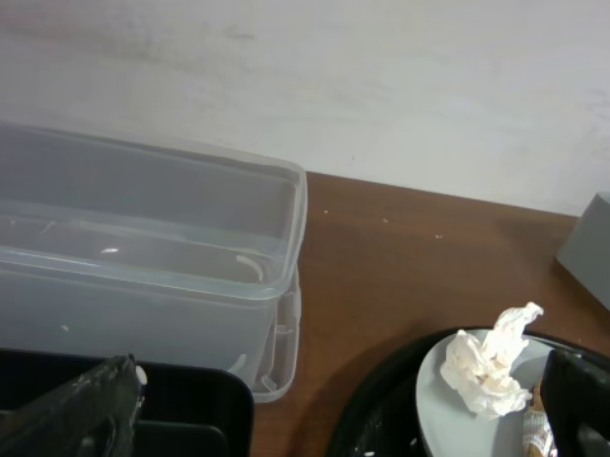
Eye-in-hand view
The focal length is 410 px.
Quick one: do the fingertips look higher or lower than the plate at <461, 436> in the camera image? The fingertips are higher in the camera image.
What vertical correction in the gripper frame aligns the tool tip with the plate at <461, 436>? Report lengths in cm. Move the gripper 18.0 centimetres down.
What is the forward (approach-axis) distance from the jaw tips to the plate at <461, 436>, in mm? 120 millimetres or so.
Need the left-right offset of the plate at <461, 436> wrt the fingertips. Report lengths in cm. It's 8.1 centimetres right.
